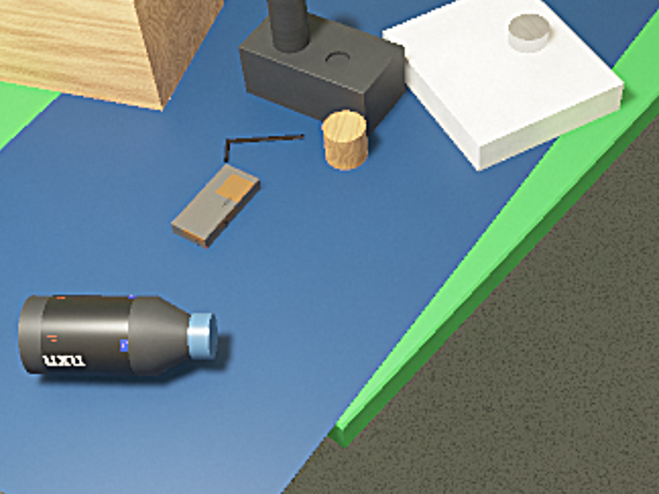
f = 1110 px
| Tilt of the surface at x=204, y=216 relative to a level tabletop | 0 degrees |
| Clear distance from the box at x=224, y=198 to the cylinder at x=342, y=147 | 2 inches |
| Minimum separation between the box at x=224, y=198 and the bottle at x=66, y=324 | 3 inches |
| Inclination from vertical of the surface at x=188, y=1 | 0 degrees |
